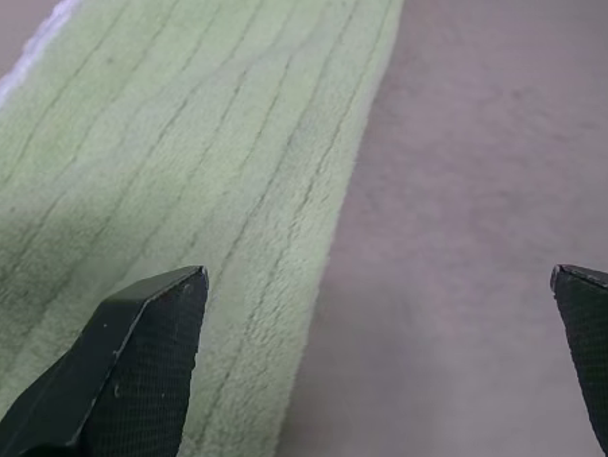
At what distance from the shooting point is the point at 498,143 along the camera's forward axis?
0.227m

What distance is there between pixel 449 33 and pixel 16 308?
0.754ft

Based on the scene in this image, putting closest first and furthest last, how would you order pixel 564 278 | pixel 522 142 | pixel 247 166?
pixel 564 278 → pixel 247 166 → pixel 522 142

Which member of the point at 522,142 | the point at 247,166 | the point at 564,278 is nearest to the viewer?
the point at 564,278

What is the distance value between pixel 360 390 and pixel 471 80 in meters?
0.163

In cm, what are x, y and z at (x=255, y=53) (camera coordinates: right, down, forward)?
(-1.7, -6.2, 19.1)

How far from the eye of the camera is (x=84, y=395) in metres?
0.061

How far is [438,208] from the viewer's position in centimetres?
20.0

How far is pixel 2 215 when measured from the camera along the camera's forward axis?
5.28 inches

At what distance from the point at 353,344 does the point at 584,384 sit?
0.257 ft

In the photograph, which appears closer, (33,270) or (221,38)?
(33,270)

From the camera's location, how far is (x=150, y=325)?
75 mm

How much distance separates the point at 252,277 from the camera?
145 millimetres

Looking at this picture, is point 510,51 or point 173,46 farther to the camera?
point 510,51

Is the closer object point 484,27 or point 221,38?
point 221,38

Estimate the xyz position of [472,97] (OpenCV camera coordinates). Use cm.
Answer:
(7.7, -6.0, 24.1)

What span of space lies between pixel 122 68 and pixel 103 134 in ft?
0.101

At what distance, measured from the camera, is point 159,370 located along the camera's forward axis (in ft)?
0.255

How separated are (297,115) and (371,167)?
3.9cm

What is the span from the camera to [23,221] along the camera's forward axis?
0.134 m

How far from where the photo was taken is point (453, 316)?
0.174 meters

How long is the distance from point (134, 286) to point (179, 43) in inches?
4.85

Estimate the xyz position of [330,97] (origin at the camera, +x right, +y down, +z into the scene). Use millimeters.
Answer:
(10, -47, 192)
